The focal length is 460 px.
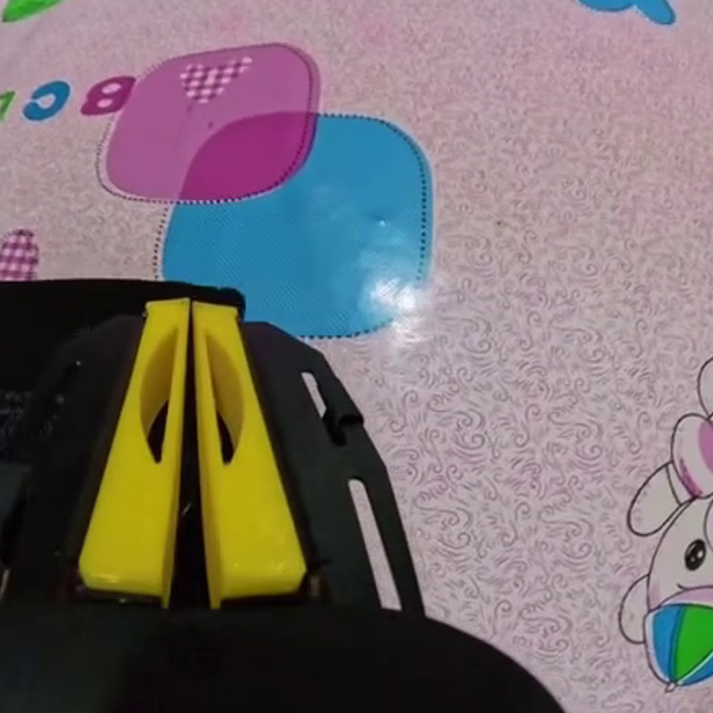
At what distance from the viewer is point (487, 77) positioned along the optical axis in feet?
0.887

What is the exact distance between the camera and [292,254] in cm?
24.1

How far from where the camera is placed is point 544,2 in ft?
0.952

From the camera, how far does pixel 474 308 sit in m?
0.230

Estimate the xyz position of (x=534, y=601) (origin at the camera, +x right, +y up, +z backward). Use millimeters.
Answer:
(88, -109, -196)

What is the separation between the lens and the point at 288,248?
242 millimetres

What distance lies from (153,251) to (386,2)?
0.263 metres

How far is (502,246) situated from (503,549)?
145 millimetres

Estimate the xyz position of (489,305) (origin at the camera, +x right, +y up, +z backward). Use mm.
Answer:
(67, 24, -231)

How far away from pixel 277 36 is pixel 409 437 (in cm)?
29.2

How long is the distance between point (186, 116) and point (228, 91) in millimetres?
35

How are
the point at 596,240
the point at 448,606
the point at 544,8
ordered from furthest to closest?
the point at 544,8 → the point at 596,240 → the point at 448,606

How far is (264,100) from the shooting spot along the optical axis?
27.1 centimetres

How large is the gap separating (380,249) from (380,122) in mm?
88

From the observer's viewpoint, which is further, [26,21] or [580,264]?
[26,21]

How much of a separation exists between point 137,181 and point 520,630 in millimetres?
331

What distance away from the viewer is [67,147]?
0.272m

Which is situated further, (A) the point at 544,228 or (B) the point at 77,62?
(B) the point at 77,62

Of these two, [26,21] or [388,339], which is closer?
[388,339]

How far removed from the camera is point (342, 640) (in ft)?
0.178

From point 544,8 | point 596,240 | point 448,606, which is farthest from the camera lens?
point 544,8

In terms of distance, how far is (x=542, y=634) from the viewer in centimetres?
19.2

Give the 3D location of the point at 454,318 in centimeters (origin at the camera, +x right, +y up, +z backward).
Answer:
(4.9, 1.8, -23.0)
